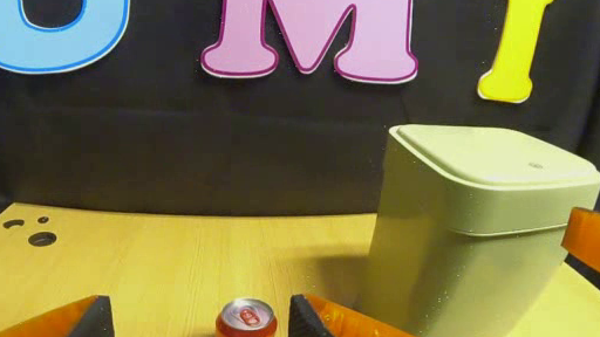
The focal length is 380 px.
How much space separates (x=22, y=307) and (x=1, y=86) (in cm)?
40.8

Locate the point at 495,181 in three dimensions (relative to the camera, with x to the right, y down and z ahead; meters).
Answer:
(0.140, 0.014, 0.241)

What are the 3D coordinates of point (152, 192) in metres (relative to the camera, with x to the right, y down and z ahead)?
(-0.265, 0.053, 0.644)

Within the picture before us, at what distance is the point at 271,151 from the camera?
24.89 inches

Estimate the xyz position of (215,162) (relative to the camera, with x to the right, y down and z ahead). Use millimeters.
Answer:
(-143, -12, 622)

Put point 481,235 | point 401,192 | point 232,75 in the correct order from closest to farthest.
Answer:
point 481,235, point 401,192, point 232,75

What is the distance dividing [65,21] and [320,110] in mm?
434

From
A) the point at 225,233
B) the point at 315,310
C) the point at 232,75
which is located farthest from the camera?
the point at 225,233

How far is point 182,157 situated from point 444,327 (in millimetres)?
490

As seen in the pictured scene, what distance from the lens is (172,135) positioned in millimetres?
579

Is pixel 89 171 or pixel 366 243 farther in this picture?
pixel 366 243

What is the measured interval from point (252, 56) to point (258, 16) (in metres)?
0.069

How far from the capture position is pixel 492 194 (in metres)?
0.240

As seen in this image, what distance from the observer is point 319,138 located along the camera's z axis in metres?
0.636

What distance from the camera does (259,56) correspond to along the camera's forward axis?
534mm

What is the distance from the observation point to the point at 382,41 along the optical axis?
556 mm

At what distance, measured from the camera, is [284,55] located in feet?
1.780

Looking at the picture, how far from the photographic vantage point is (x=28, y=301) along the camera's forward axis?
39.3 centimetres

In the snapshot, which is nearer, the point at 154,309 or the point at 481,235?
the point at 481,235

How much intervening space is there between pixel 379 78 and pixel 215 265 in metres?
0.428

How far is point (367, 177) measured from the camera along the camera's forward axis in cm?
70.1

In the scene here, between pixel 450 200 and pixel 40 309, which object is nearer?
pixel 450 200

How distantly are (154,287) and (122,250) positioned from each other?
4.53 inches
